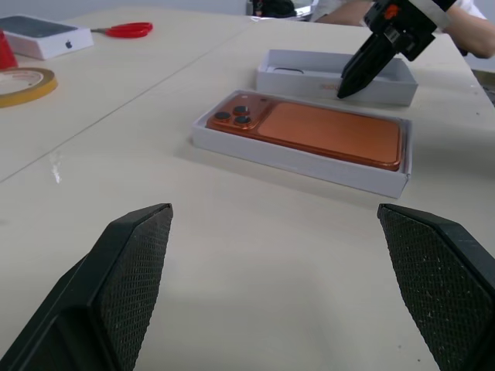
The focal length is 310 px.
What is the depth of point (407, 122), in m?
0.265
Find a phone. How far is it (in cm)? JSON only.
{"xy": [368, 141], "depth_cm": 24.1}
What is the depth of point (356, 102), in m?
0.349
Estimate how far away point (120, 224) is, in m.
0.076
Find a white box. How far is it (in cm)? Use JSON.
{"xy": [389, 183], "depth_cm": 21.6}
